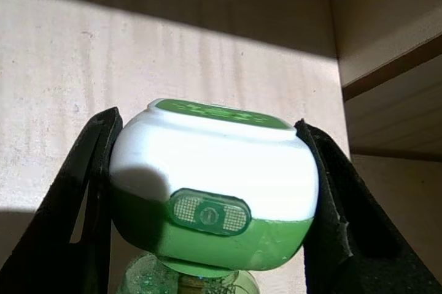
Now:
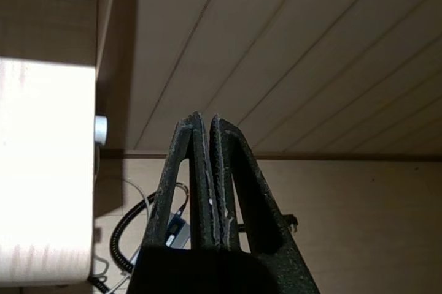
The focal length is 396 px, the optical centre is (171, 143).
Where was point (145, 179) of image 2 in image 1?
hidden
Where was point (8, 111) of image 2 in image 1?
hidden
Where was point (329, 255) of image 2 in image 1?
hidden
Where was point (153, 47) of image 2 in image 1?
hidden
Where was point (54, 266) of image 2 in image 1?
out of view
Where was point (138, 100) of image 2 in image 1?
hidden
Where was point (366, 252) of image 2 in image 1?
hidden
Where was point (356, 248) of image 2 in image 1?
hidden
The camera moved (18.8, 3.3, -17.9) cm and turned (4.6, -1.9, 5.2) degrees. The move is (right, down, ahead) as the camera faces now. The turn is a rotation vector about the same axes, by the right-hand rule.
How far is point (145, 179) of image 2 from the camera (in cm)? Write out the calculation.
In image 1: hidden, so can't triangulate
Depth by eye ≈ 131.9 cm
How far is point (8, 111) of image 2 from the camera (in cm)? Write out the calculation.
In image 1: hidden, so can't triangulate
Depth by eye ≈ 38.7 cm
